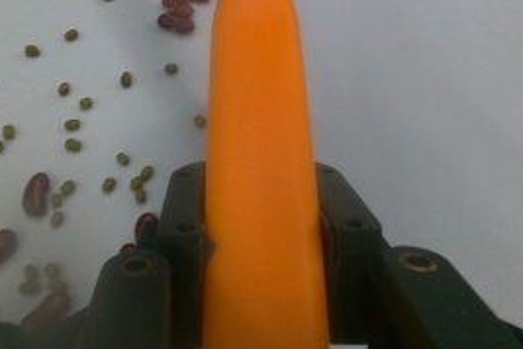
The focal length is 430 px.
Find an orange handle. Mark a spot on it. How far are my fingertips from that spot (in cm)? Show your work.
Where the fingertips would meet: pixel (248, 204), depth ≈ 11.2 cm
Orange handle: pixel (265, 312), depth ≈ 7.4 cm
Forward = object depth - fingertip depth = 7.4 - 11.2 = -3.8 cm
Right of the fingertips ≈ 0.0 cm
Down from the fingertips ≈ 1.6 cm
Distance = sqrt(forward^2 + right^2 + down^2) = sqrt((-3.8)^2 + 0.0^2 + 1.6^2) = 4.1 cm
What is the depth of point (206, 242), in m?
0.084
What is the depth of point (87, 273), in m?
0.135
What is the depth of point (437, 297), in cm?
6.1
